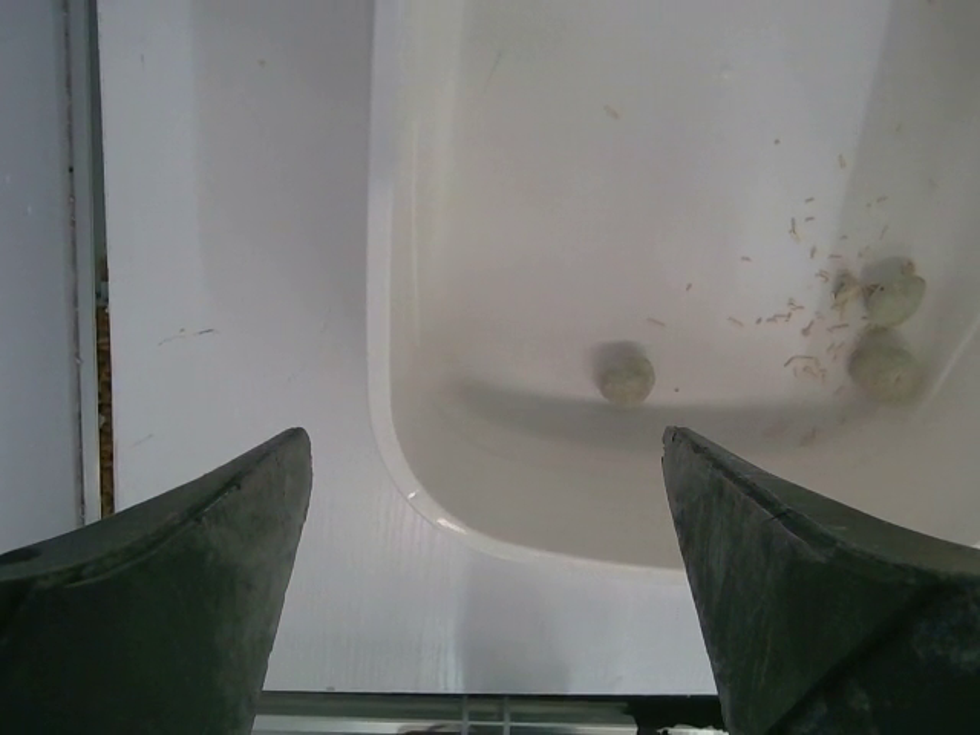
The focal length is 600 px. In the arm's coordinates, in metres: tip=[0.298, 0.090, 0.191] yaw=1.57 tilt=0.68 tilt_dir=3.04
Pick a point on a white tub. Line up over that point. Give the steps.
White tub: at (597, 172)
Where the gripper would land: (466, 339)
Offset right in the picture ≈ 0.070 m
Offset up in the picture ≈ 0.086 m
Picture right, in the arm's axes = (cos(yaw), sin(yaw)) = (cos(1.57), sin(1.57)) = (0.001, 1.000)
Picture up, in the arm's axes = (-sin(yaw), cos(yaw)) = (-1.000, 0.001)
Move = offset right × picture right + offset up × picture up = 0.070 × (0.001, 1.000) + 0.086 × (-1.000, 0.001) = (-0.086, 0.070) m
Goal = tip + move = (0.298, 0.090) + (-0.086, 0.070) = (0.212, 0.160) m
Distance to move = √((-0.086)² + 0.070²) = 0.111 m
Lined up already (within 0.02 m)? 0.111 ≥ 0.02, so no
